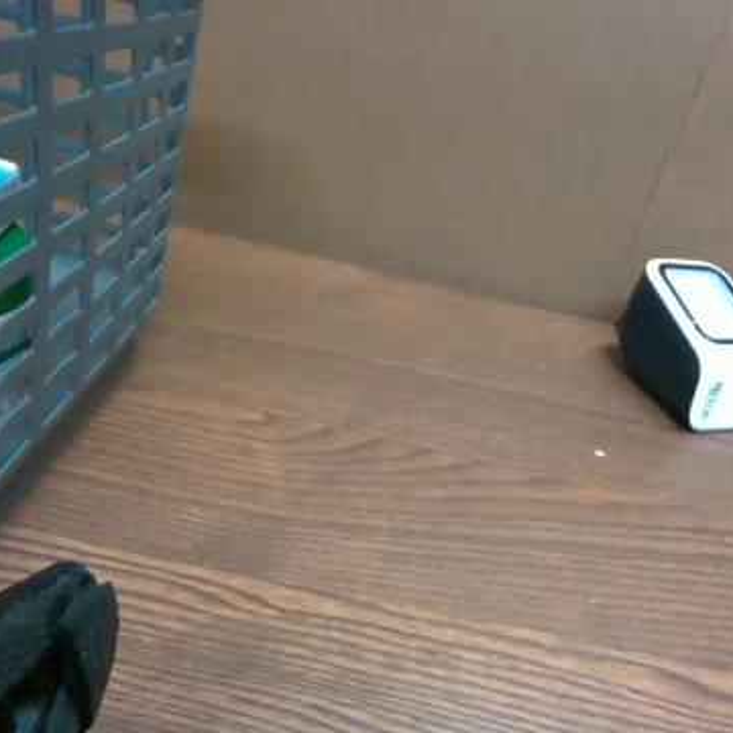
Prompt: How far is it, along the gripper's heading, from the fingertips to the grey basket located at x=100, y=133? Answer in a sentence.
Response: In the gripper's forward direction, the gap from the tips to the grey basket located at x=100, y=133 measures 19.5 centimetres.

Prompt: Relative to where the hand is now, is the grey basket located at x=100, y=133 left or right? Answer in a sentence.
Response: The lateral correction needed for the grey basket located at x=100, y=133 is to the left.

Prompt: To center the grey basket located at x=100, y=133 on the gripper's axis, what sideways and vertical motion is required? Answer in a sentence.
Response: To center the grey basket located at x=100, y=133 on the tool axis, the gripper moves 12.1 centimetres left and 4.2 centimetres up.

